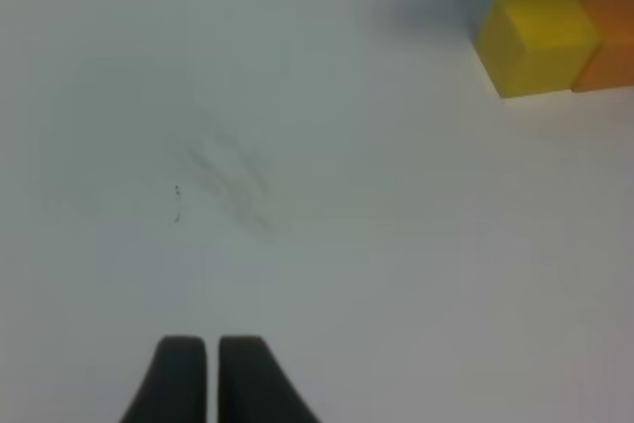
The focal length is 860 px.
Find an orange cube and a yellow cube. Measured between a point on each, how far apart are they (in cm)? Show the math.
Orange cube: at (611, 4), depth ≈ 39.2 cm
Yellow cube: at (536, 43), depth ≈ 37.7 cm
Offset in the image plane ≈ 4.4 cm
Depth offset = 39.2 − 37.7 = 1.5 cm
Straight-line distance = √(offset in the image plane² + depth offset²) = √(4.4² + 1.5²) = 4.6 cm
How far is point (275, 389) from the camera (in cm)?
10.2
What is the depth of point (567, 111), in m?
0.397
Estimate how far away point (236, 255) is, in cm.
34.5
